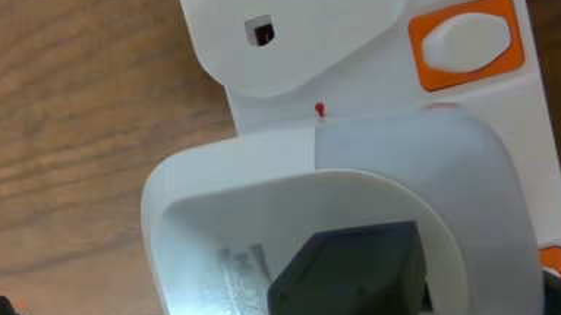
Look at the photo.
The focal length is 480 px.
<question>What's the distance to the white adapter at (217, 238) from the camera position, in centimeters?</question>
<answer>8.4</answer>
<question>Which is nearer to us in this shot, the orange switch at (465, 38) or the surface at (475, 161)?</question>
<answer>surface at (475, 161)</answer>
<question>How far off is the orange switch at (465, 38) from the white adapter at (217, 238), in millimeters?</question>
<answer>62</answer>
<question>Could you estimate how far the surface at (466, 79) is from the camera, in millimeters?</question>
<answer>99</answer>
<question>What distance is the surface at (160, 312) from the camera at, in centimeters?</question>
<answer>16.2</answer>
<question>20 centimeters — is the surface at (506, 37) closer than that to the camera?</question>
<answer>yes</answer>
